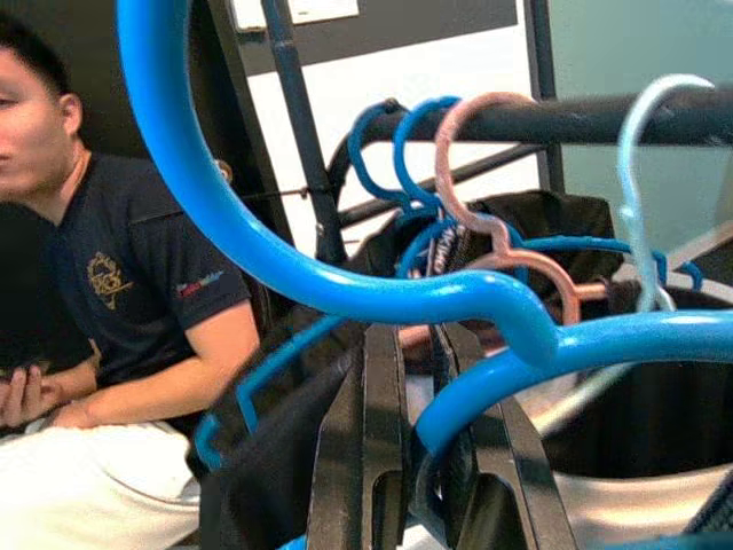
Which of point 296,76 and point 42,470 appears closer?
point 296,76

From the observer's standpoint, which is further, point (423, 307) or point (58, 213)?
point (58, 213)

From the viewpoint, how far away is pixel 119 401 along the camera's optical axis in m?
0.686

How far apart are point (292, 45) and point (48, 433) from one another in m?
0.641

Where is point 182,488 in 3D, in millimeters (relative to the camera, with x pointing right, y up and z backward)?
(-261, -314, -656)

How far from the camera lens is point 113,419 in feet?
2.230

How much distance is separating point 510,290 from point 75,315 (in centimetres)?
88.0

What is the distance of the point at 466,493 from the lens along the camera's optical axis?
69mm

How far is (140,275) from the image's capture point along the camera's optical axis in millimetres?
691

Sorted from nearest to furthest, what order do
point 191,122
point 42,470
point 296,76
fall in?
point 191,122, point 296,76, point 42,470

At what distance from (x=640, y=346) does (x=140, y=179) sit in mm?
750

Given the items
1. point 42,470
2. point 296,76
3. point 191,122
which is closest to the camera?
point 191,122

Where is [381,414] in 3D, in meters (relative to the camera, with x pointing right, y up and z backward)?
(0.002, -0.023, -0.072)

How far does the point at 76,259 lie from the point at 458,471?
79.0 centimetres

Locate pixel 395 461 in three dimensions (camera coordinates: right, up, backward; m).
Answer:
(0.004, -0.027, -0.066)

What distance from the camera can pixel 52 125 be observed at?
67.3cm

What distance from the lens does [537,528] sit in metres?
0.060

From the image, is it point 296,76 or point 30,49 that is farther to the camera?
point 30,49

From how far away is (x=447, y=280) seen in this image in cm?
6.1

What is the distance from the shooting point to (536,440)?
7.1 centimetres

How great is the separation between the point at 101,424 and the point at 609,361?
0.779 meters

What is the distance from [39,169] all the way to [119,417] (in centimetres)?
38.2

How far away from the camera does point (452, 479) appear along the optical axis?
0.241 ft
